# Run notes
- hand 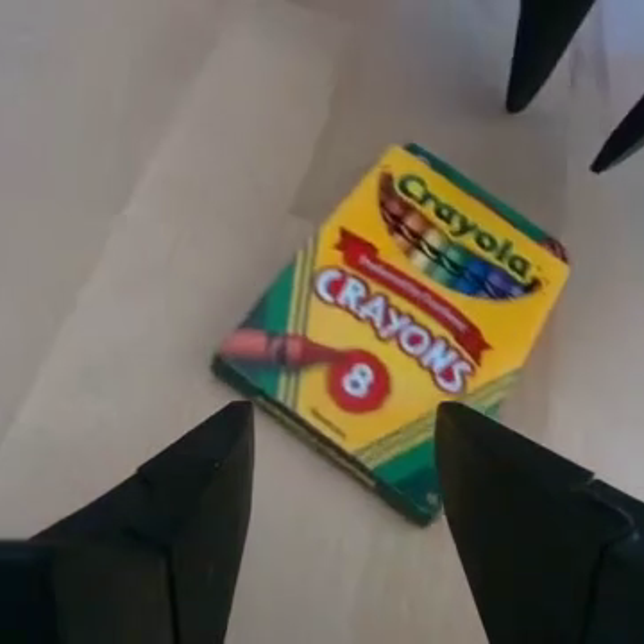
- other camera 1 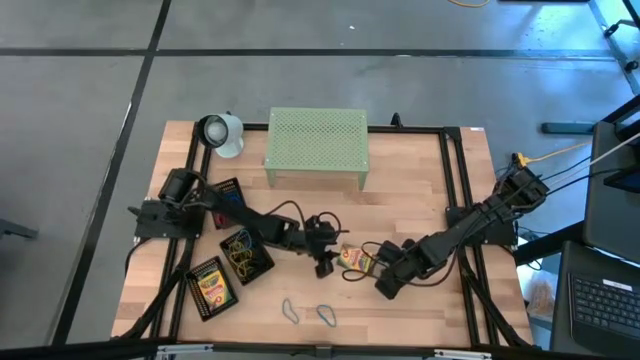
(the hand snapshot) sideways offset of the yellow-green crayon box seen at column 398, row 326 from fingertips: Right 2 cm
